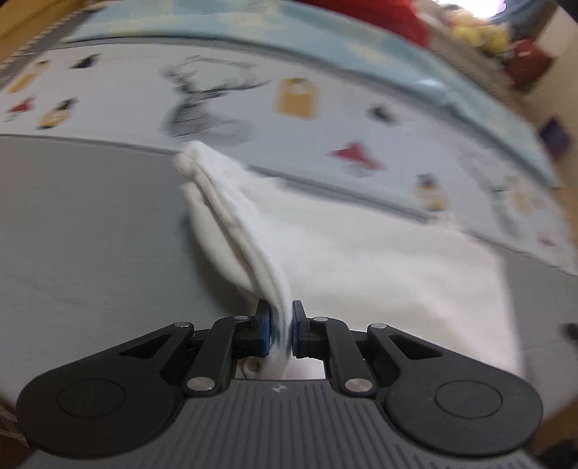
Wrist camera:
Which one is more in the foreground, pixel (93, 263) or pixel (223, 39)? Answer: Pixel (93, 263).
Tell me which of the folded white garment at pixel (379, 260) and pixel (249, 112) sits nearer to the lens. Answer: The folded white garment at pixel (379, 260).
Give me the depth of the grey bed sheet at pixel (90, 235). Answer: 22.2 centimeters.
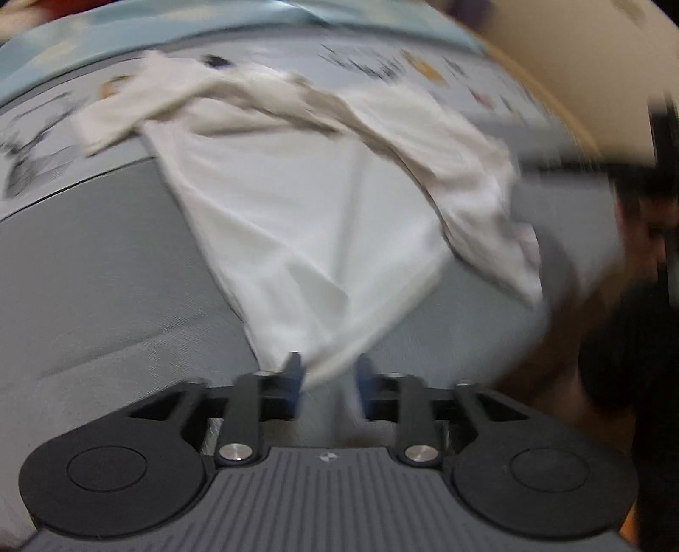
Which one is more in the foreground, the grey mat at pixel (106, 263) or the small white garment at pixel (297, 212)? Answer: The grey mat.
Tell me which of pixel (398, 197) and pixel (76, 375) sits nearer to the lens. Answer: Pixel (76, 375).
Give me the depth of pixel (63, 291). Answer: 20.5 centimeters.
